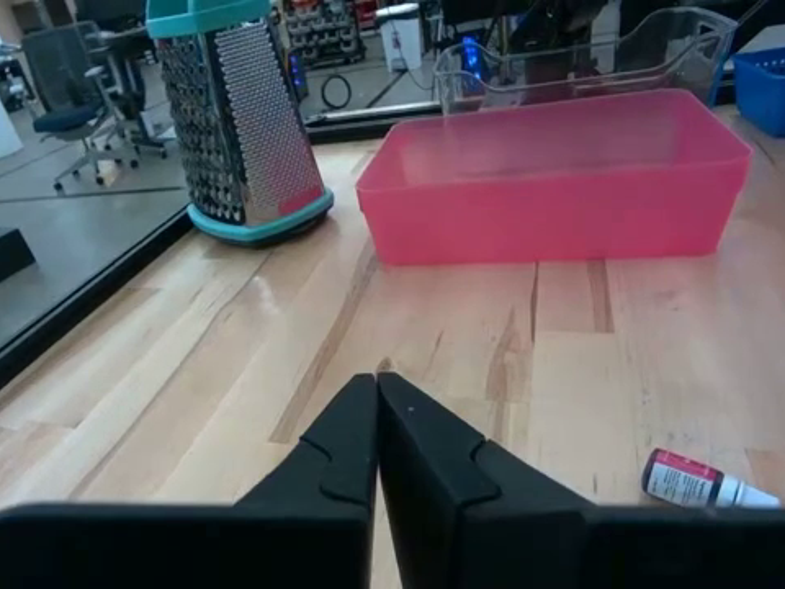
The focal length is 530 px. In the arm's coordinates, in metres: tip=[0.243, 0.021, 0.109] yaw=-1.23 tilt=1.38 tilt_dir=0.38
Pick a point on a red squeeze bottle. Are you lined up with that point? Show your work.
Red squeeze bottle: pixel (681, 481)
Spot straight below the gripper: below the picture
Gap right in the picture ≈ 0.105 m
Gap up in the picture ≈ 0.053 m
Picture right, in the arm's axes = (cos(yaw), sin(yaw)) = (cos(-1.23), sin(-1.23)) = (0.334, -0.942)
Picture up, in the arm's axes = (-sin(yaw), cos(yaw)) = (0.942, 0.334)
Move = gap right · picture right + gap up · picture up = 0.105 · (0.334, -0.942) + 0.053 · (0.942, 0.334) = (0.085, -0.081) m
Target = tip + move = (0.243, 0.021) + (0.085, -0.081) = (0.328, -0.060) m
Length of the move = √(0.085² + (-0.081)²) = 0.117 m
Lined up (within 0.02 m)? 0.117 ≥ 0.02, so no
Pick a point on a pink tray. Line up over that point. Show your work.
Pink tray: pixel (583, 179)
Spot straight below the gripper: below the picture
Gap right in the picture ≈ 0.143 m
Gap up in the picture ≈ 0.243 m
Picture right, in the arm's axes = (cos(yaw), sin(yaw)) = (cos(-1.23), sin(-1.23)) = (0.334, -0.942)
Picture up, in the arm's axes = (-sin(yaw), cos(yaw)) = (0.942, 0.334)
Move = gap right · picture right + gap up · picture up = 0.143 · (0.334, -0.942) + 0.243 · (0.942, 0.334) = (0.277, -0.054) m
Target = tip + move = (0.243, 0.021) + (0.277, -0.054) = (0.520, -0.033) m
Length of the move = √(0.277² + (-0.054)²) = 0.282 m
Lined up to begin with (within 0.02 m)? 0.282 ≥ 0.02, so no
